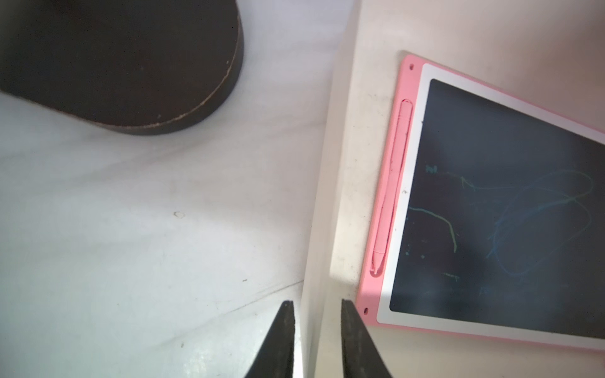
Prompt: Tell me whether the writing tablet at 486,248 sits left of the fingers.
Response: No

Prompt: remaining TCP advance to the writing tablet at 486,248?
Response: About 5.9cm

